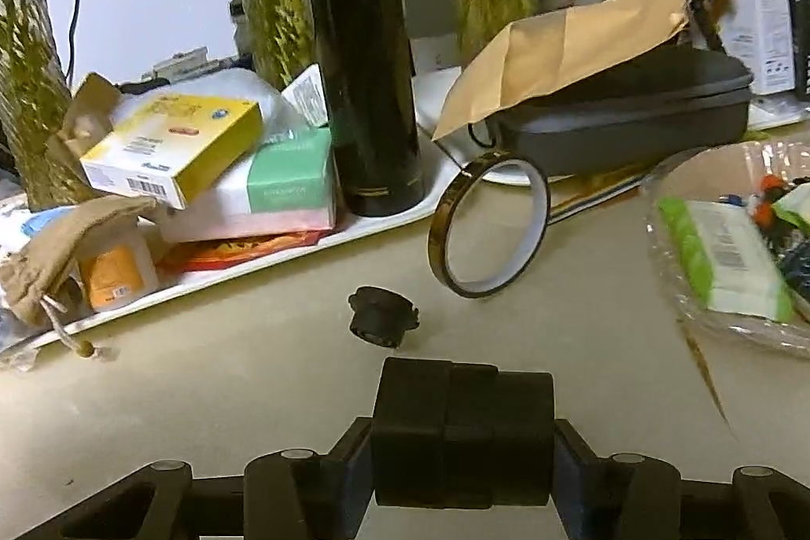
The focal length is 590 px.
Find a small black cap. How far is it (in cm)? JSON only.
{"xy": [383, 317], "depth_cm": 31.1}
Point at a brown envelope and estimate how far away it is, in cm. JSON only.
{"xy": [573, 53], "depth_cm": 38.4}
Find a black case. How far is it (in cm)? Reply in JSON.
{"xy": [620, 115], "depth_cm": 39.0}
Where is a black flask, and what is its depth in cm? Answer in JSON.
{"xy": [361, 60], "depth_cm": 37.1}
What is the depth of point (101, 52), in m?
0.84
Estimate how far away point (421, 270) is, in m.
0.39
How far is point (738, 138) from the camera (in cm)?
42.7
